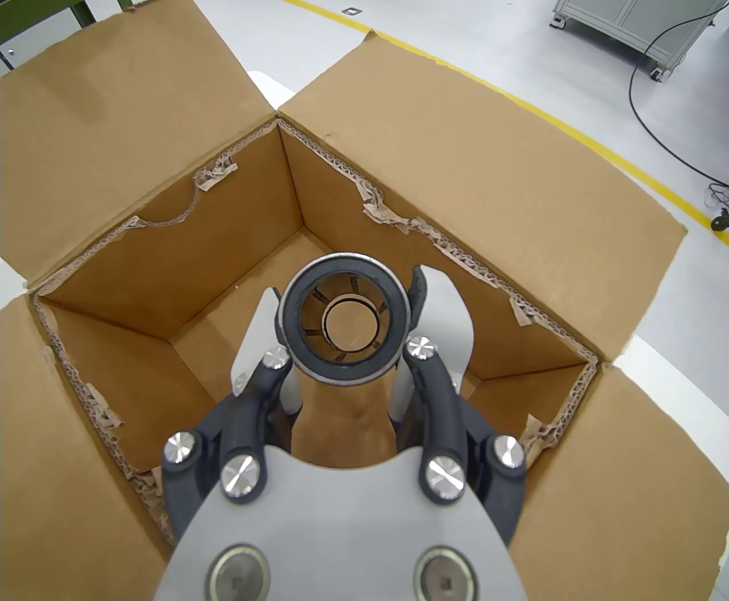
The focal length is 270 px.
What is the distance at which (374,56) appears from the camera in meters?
0.229

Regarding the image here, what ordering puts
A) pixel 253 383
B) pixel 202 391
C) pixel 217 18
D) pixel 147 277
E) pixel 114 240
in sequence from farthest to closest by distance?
1. pixel 217 18
2. pixel 202 391
3. pixel 147 277
4. pixel 114 240
5. pixel 253 383

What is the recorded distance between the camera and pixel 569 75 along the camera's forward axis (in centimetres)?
161.5

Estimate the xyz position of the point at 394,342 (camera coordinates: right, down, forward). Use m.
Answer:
(0.014, 0.018, 0.090)

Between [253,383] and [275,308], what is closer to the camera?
[253,383]

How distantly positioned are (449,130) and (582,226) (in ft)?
0.377

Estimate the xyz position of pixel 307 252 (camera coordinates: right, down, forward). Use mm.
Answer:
(-58, -45, 348)

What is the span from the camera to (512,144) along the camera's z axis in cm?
18.7

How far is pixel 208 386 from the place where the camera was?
0.941 feet

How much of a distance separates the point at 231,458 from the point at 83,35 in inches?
11.48

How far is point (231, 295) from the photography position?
0.327 metres

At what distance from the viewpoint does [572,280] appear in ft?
0.520

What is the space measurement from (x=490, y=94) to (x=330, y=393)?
0.304 m

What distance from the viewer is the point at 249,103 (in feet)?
0.717

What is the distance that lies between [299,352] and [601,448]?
168 mm

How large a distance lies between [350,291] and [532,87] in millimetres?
2229

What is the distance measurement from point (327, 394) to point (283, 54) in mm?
2099

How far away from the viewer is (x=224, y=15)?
187.4 centimetres

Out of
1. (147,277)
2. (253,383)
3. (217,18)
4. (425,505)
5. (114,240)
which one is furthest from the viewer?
(217,18)

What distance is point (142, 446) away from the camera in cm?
15.3

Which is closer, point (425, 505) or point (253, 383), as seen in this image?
point (425, 505)

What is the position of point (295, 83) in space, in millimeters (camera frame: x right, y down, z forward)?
(-321, -1154, 1493)

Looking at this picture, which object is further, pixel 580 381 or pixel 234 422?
pixel 580 381
